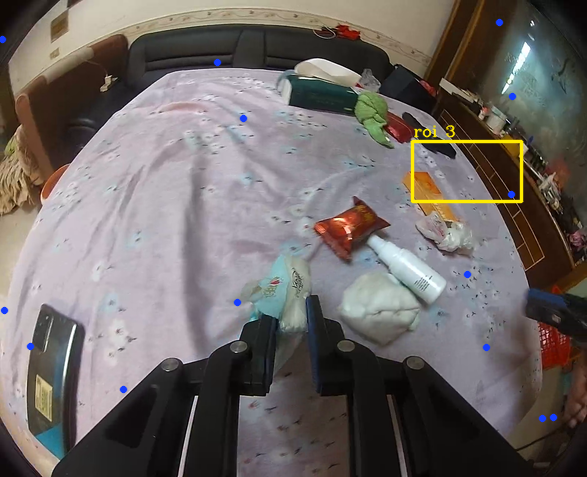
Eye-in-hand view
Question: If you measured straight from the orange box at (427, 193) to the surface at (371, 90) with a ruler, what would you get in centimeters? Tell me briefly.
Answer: Somewhere around 113.2cm.

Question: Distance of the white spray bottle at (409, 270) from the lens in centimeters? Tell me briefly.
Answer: I'd say 19.5cm.

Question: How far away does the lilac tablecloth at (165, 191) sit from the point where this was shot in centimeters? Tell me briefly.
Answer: Depth: 22.4cm.

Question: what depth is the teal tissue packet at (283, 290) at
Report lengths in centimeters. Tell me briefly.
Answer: Depth: 11.0cm.

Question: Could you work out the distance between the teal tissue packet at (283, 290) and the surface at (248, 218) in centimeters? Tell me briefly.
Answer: roughly 13.3cm

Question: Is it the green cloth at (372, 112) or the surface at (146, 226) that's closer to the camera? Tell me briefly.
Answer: It looks like the surface at (146, 226) is nearer.

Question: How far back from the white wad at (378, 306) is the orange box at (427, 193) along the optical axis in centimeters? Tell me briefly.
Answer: Depth difference is 13.1cm.

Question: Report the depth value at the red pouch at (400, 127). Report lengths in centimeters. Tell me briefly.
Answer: Its depth is about 40.2cm.

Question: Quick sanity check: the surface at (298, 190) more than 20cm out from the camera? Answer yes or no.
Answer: Yes.

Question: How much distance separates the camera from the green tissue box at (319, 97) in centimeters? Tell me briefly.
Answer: Its depth is about 36.6cm.

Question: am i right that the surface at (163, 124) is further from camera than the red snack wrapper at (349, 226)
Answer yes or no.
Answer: Yes.

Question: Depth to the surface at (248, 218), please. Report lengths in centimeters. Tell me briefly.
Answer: Its depth is about 22.7cm.

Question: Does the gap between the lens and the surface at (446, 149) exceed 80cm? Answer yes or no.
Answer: No.

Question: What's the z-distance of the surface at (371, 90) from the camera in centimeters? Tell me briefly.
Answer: It's about 102.5cm away.

